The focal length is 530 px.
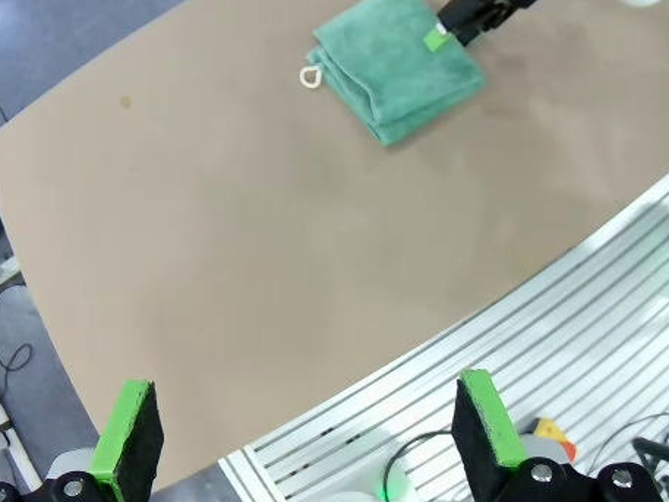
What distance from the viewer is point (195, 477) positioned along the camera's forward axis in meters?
1.528

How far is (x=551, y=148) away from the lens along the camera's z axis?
2.206 feet

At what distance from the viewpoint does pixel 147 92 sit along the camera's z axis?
70.8cm

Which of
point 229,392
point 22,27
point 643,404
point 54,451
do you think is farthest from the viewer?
point 22,27

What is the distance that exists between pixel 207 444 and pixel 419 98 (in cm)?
53.1

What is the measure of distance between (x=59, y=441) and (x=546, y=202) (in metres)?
1.634

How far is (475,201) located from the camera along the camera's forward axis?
0.668 m

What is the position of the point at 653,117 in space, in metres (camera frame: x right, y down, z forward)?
(0.474, -0.194, 0.672)

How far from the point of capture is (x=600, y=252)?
786 millimetres

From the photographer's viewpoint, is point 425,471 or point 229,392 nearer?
point 229,392

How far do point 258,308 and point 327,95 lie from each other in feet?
0.968

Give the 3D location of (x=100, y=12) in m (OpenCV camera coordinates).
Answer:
(-0.863, -0.889, 1.706)

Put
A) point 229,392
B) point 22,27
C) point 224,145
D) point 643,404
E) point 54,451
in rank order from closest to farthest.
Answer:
1. point 229,392
2. point 224,145
3. point 643,404
4. point 54,451
5. point 22,27

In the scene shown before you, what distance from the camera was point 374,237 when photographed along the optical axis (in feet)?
2.188

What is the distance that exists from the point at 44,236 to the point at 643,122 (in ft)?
2.903

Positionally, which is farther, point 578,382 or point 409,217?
point 578,382

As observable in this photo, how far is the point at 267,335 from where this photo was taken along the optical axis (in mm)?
656

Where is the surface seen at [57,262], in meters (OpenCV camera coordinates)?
(-0.389, 0.018, 0.681)

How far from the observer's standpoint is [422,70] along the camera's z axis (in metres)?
0.692

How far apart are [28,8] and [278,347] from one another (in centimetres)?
192.7

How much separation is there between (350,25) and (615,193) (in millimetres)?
437

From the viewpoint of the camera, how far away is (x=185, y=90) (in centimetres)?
70.5

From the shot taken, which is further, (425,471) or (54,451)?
(54,451)
